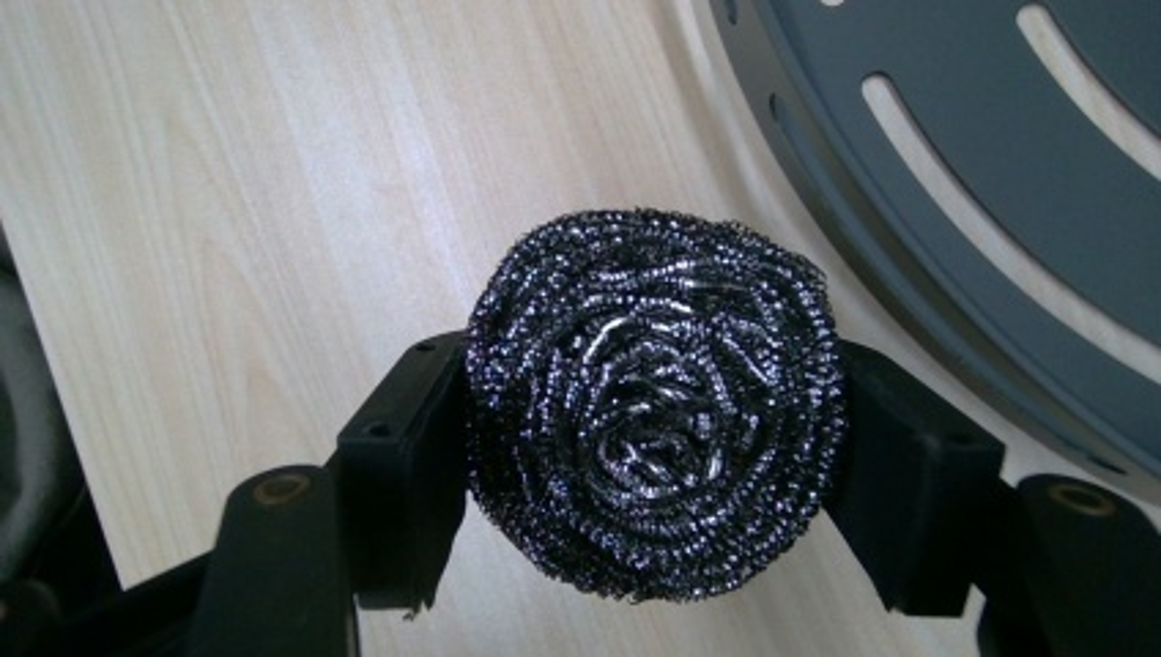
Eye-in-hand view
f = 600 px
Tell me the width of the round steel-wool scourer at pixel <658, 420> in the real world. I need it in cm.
4.4 cm.
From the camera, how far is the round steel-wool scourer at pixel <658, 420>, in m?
0.066 m.
